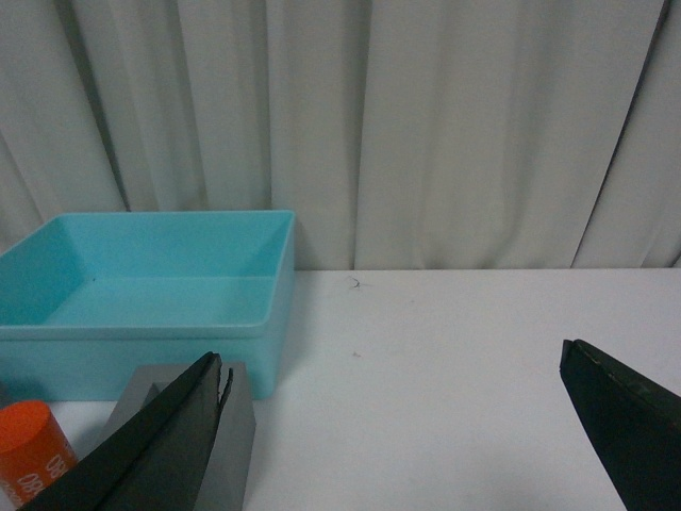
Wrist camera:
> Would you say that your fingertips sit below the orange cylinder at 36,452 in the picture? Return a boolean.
False.
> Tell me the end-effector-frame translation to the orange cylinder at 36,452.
You'd move 0.223 meters to the left, 0.196 meters down and 0.112 meters forward.
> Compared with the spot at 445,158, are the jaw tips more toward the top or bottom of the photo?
The jaw tips are nearer the bottom of the photo than the spot at 445,158.
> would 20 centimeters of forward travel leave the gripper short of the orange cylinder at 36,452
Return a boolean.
false
